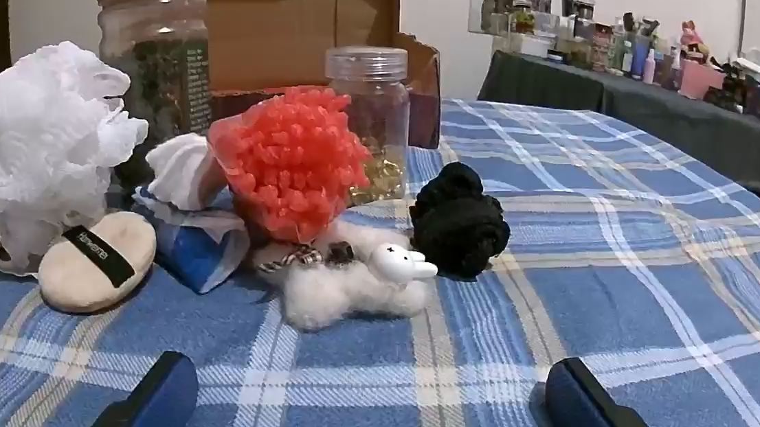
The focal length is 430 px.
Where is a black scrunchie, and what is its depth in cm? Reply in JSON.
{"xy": [462, 219], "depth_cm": 15.1}
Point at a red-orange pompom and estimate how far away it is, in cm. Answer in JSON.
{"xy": [290, 165], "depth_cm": 13.1}
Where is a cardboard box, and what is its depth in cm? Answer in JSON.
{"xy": [304, 27], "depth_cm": 48.2}
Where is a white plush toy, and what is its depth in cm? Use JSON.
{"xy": [359, 282], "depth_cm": 13.3}
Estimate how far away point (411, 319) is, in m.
0.134
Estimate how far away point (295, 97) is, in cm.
14.2
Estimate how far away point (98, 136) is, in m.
0.137
